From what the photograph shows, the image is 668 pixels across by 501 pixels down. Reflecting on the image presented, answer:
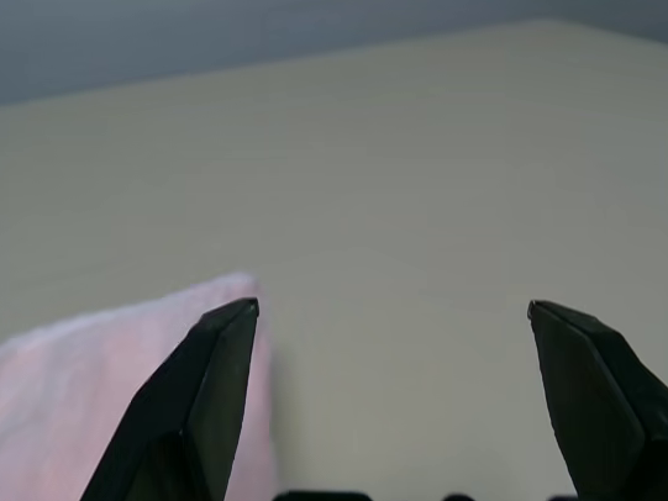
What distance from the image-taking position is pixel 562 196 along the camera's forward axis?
47.4cm

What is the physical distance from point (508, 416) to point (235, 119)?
599mm

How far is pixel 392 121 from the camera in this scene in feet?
2.215

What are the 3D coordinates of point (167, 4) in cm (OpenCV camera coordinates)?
(-31.1, -46.0, 93.1)

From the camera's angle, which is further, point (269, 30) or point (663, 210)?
point (269, 30)

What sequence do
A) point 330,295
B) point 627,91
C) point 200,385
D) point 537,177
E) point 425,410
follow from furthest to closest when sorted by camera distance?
1. point 627,91
2. point 537,177
3. point 330,295
4. point 425,410
5. point 200,385

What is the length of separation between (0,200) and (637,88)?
2.854 feet

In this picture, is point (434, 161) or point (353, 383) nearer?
point (353, 383)

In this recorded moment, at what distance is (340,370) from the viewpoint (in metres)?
0.319

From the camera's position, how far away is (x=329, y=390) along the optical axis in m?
0.306

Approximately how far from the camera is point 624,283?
0.363 meters

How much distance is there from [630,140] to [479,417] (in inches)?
17.96

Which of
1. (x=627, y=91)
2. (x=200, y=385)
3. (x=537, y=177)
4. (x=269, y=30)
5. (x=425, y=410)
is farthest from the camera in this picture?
(x=269, y=30)

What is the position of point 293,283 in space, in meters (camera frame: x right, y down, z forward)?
(-0.033, 0.028, 0.400)

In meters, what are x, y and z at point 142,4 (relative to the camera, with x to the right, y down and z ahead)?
(-0.352, -0.454, 0.920)

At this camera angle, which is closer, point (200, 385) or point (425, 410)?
point (200, 385)

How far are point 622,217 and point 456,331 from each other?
0.220 meters

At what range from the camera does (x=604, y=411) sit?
0.273 ft

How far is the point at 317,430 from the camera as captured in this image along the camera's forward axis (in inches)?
11.16

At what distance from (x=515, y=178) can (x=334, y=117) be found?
0.293 meters

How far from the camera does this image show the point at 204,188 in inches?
21.91

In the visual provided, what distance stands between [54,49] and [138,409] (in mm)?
1044

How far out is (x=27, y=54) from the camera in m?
0.909
